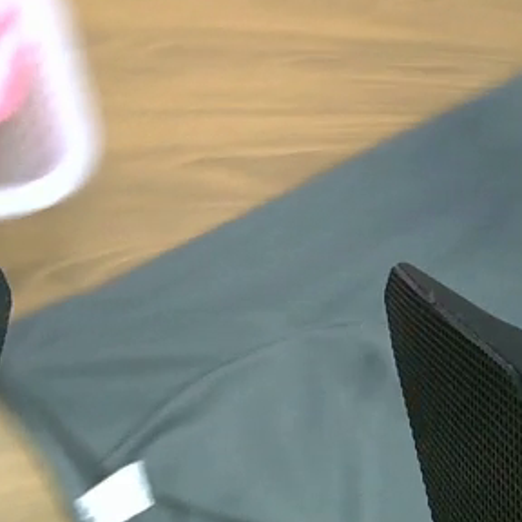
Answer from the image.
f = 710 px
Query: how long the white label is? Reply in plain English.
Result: Along its longest axis, the white label measures 3.9 centimetres.
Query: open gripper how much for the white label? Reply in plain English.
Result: The physical width of the white label comes out to 2.3 centimetres.
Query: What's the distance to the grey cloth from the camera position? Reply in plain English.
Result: Measured from the camera, the grey cloth is 42.6 centimetres away.
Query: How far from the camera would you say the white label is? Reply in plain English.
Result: The white label sits 37.2 centimetres from the camera.
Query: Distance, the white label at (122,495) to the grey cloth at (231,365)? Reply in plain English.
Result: The actual distance between the white label at (122,495) and the grey cloth at (231,365) is close to 9.7 centimetres.
